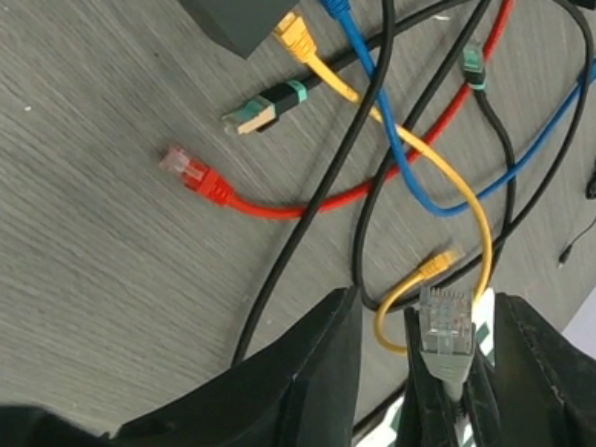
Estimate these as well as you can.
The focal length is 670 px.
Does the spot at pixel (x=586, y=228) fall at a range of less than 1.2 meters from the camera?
Yep.
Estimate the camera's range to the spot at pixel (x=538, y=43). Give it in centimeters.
48.6 centimeters.
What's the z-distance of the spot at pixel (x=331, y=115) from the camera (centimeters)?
37.6 centimeters.
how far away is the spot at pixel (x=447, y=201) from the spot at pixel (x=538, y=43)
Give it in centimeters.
14.1 centimeters.
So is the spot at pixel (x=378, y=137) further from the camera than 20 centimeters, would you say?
Yep.
